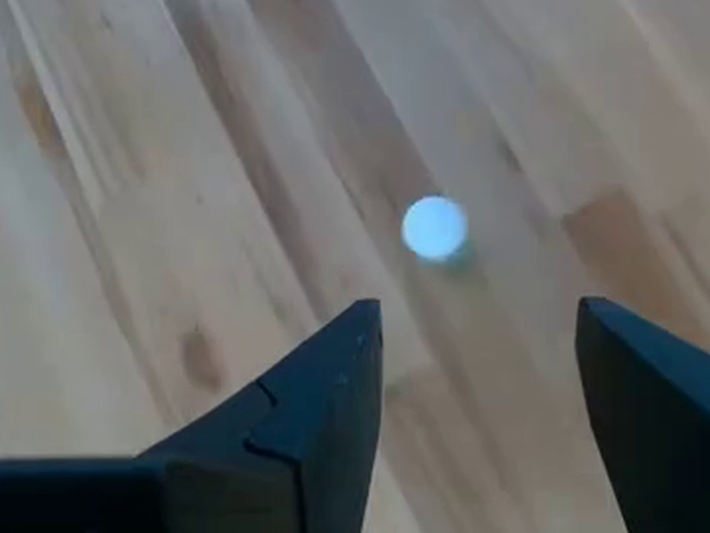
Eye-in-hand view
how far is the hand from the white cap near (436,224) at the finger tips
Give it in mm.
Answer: 164 millimetres.
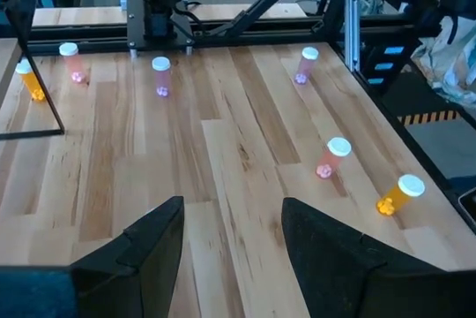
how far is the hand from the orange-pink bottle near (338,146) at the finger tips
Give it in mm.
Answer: 293 millimetres.
